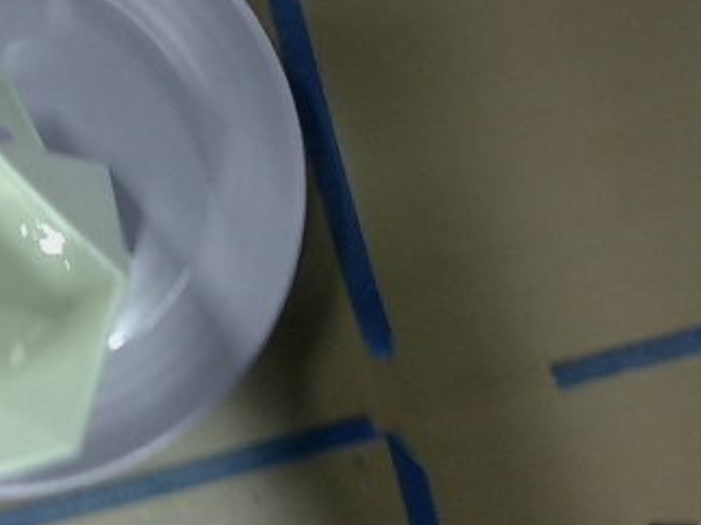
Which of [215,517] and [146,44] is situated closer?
[146,44]

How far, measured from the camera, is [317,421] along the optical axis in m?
0.36

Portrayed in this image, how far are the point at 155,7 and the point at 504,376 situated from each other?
173 mm

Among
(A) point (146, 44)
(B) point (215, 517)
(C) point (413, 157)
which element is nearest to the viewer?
(A) point (146, 44)

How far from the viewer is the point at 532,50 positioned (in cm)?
33.3

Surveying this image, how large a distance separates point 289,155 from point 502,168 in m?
0.07

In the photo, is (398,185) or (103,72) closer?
(103,72)

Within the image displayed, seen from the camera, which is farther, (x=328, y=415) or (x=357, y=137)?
(x=328, y=415)

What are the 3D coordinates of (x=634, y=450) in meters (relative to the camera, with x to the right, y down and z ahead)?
(0.099, 0.065, 0.370)

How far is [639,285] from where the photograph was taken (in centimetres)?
35.6

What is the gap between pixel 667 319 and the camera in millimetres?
360

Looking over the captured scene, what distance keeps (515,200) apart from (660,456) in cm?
10.7

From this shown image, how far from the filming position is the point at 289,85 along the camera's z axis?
326 millimetres

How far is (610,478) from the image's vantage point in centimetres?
37.2

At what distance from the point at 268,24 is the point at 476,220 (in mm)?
96

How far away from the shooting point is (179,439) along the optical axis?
0.35 m

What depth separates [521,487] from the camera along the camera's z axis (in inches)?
14.54

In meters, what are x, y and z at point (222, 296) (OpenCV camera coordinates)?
(-0.043, 0.011, 0.333)

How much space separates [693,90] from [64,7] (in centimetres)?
20.9

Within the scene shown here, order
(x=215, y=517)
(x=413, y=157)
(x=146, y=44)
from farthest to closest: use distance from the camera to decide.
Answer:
(x=215, y=517), (x=413, y=157), (x=146, y=44)

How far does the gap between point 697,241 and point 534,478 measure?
0.328 ft

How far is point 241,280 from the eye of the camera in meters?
0.33

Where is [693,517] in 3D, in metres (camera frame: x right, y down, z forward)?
(0.121, 0.090, 0.378)
